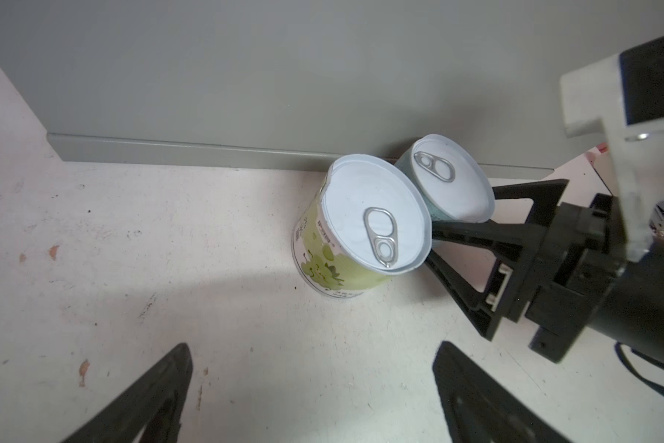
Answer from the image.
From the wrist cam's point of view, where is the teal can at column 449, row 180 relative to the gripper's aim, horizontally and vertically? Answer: right by 4.1 inches, up by 1.1 inches
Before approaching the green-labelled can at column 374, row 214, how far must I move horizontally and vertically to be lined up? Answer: right by 1.5 inches, up by 0.9 inches
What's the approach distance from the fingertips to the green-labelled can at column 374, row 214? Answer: 2.7 inches
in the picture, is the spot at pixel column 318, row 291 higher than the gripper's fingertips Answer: yes
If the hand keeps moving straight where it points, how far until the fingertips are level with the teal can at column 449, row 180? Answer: 4.4 inches
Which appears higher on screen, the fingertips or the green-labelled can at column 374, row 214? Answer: the green-labelled can at column 374, row 214
